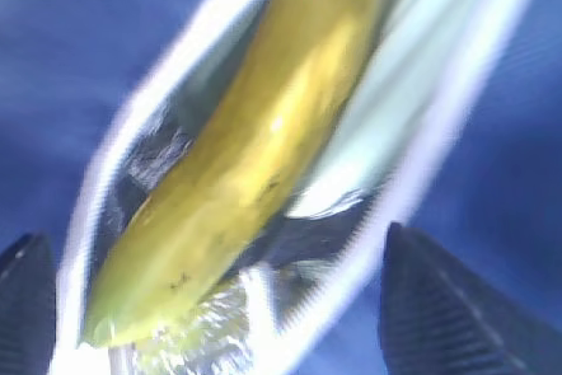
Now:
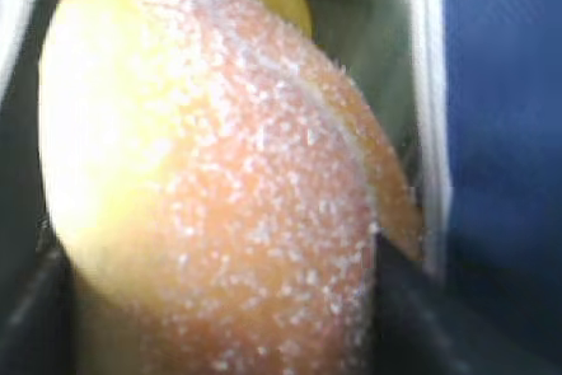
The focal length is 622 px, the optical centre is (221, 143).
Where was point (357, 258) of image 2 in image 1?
moved
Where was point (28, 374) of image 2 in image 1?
on the gripper
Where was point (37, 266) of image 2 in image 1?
on the gripper
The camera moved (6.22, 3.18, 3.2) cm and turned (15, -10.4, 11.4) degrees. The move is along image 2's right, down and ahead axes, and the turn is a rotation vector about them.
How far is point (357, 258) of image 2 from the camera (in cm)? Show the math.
In image 1: it moved, so can't triangulate
Estimated depth ≈ 9.5 cm
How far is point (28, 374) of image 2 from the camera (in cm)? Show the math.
In image 1: it moves with the camera, so can't triangulate
Estimated depth ≈ 8.4 cm
